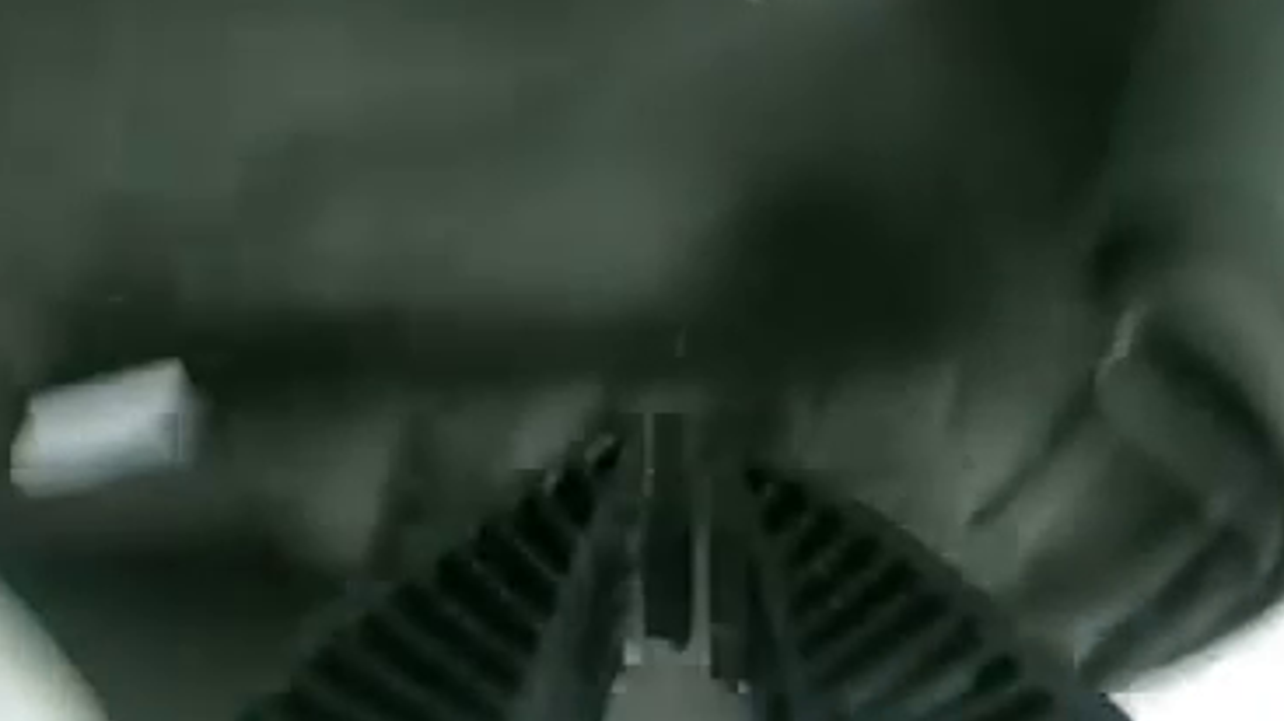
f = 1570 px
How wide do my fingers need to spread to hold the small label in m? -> I'd estimate 0.012 meters.
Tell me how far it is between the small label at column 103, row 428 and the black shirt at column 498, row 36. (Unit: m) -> Looks like 0.065 meters.
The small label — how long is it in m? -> Roughly 0.022 meters.
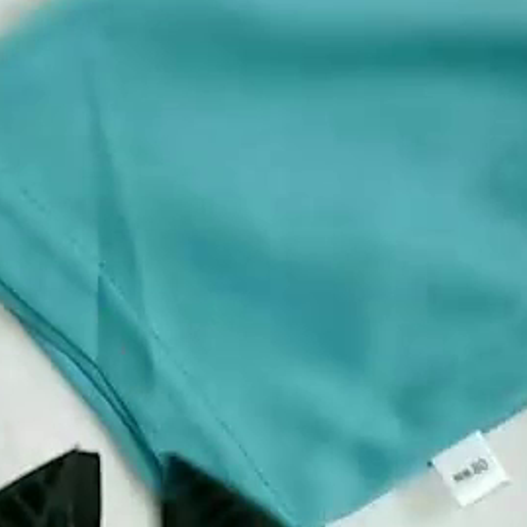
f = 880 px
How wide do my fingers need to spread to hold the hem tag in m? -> I'd estimate 0.014 meters.
